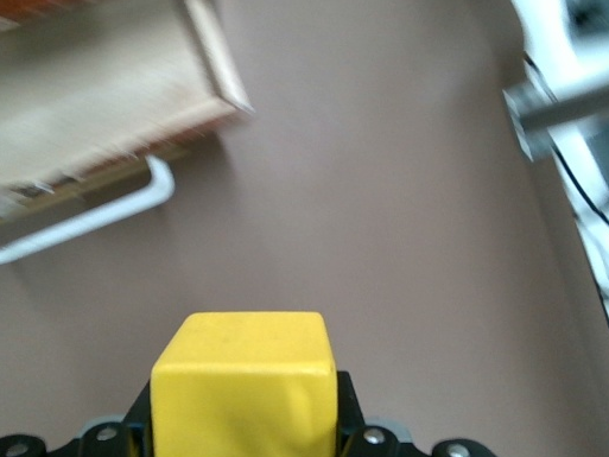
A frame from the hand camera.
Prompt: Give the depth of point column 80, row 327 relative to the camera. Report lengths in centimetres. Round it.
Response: approximately 51 centimetres

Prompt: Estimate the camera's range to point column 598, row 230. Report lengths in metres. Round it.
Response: approximately 0.53 metres

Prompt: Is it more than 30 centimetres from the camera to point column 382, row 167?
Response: yes

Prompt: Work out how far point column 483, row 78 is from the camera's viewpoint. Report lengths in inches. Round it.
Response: approximately 22 inches

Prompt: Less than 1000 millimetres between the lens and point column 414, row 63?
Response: yes

